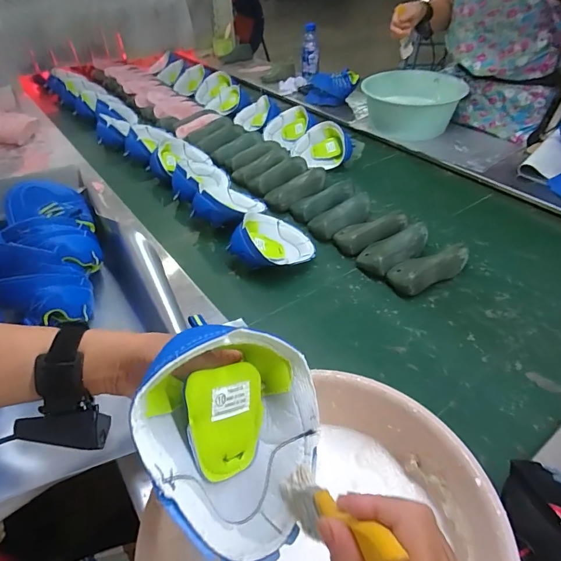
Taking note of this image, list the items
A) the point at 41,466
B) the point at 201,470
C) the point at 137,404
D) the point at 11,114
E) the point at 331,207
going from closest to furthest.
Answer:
the point at 137,404 → the point at 201,470 → the point at 41,466 → the point at 331,207 → the point at 11,114

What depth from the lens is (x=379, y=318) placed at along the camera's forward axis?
28.91 inches

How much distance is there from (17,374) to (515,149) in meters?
1.32

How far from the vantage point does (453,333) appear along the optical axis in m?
0.70

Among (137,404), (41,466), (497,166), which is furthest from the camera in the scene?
(497,166)

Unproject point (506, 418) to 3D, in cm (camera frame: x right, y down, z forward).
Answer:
(32.7, 20.0, 58.0)

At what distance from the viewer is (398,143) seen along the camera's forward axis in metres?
1.29

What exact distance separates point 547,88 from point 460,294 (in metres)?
0.89

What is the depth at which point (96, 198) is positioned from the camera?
0.85 m

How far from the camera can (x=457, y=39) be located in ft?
4.01

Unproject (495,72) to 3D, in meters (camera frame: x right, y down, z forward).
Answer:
(0.631, -0.611, 1.179)

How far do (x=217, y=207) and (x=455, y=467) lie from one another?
0.67 meters

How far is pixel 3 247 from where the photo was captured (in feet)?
2.10

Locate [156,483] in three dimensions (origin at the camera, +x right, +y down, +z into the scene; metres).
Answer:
(-0.077, 0.126, 0.250)

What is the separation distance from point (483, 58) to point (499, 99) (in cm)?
13.5

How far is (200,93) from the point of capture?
1.64m

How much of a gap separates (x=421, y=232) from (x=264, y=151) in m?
0.53

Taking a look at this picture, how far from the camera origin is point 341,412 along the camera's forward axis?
0.48m

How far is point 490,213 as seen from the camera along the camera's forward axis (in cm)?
98.4

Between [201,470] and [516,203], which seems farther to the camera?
[516,203]

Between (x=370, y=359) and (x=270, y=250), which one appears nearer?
(x=370, y=359)

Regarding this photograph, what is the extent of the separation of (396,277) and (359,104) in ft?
3.09

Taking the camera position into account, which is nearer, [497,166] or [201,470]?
[201,470]
